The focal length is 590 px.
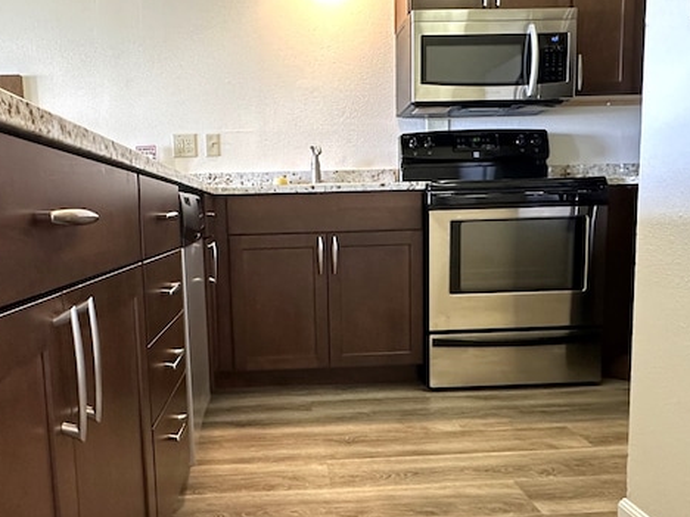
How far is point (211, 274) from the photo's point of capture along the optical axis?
229cm

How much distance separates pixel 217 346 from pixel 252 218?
0.56 metres

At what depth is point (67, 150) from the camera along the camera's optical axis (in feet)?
2.45

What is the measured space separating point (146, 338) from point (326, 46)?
213cm

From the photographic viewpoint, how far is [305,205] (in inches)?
96.0

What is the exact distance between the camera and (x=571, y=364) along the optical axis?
8.39ft

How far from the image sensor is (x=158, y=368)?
1.23 metres

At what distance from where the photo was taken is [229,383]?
2.56 m

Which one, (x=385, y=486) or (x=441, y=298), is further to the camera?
(x=441, y=298)

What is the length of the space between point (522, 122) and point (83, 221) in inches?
105

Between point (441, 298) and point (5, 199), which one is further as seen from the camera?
point (441, 298)

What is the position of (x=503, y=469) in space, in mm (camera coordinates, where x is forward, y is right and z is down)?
(1756, 463, 620)

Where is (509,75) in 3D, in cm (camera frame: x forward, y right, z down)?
(262, 70, -78)

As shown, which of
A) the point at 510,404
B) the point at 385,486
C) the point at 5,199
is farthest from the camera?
the point at 510,404

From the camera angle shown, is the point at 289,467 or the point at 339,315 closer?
the point at 289,467

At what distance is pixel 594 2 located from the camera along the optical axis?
272 cm

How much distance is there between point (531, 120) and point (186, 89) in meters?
1.69

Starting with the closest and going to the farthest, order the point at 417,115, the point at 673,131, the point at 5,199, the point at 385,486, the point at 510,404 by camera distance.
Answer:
the point at 5,199, the point at 673,131, the point at 385,486, the point at 510,404, the point at 417,115

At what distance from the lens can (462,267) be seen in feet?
8.13

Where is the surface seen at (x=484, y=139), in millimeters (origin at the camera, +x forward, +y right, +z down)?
(2870, 656, -563)

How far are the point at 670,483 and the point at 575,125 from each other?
212cm

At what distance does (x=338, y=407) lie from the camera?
231 cm

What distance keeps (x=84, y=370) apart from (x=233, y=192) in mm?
1750
